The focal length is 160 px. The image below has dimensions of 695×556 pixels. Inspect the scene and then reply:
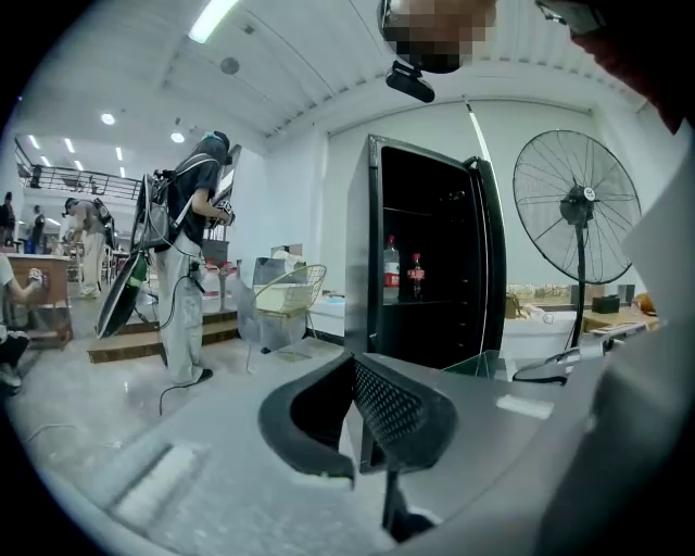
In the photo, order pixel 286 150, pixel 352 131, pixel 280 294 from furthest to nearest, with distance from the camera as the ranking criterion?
pixel 286 150 > pixel 352 131 > pixel 280 294

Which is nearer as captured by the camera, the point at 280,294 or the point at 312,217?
the point at 280,294

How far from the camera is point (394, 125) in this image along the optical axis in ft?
4.609

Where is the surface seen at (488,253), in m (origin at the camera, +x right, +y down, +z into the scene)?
(0.393, -0.053, 0.378)

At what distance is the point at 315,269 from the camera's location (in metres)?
1.694

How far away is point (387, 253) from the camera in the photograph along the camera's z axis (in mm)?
571

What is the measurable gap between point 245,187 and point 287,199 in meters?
1.374

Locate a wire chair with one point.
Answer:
(288,299)

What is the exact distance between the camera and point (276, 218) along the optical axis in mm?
1942

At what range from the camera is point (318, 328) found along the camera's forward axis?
1570mm

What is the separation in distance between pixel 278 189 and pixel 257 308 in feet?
5.652

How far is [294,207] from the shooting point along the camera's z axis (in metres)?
1.777

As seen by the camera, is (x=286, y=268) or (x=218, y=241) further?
(x=218, y=241)

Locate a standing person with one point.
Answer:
(190, 251)

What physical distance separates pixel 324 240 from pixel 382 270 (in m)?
1.508

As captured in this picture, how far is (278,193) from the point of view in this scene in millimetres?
1944

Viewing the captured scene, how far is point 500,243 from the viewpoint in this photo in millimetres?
355

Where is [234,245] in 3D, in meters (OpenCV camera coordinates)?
(-2.031, -0.466, 2.535)

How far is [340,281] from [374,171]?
1.363 metres
